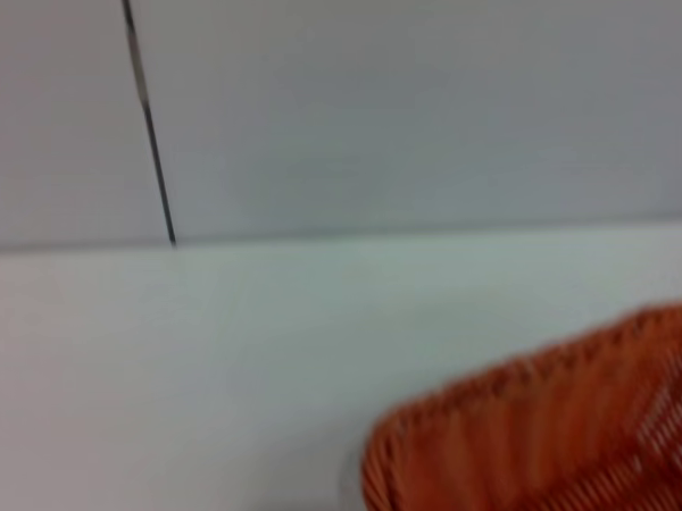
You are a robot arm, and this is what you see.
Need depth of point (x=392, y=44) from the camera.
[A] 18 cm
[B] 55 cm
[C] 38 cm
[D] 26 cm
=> C
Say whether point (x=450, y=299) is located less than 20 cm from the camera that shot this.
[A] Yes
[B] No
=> B
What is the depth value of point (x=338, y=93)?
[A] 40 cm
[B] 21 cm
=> A
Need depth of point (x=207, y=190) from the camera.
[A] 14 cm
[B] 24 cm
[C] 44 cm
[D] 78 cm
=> C
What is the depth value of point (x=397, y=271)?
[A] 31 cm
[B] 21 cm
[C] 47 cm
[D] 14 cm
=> C
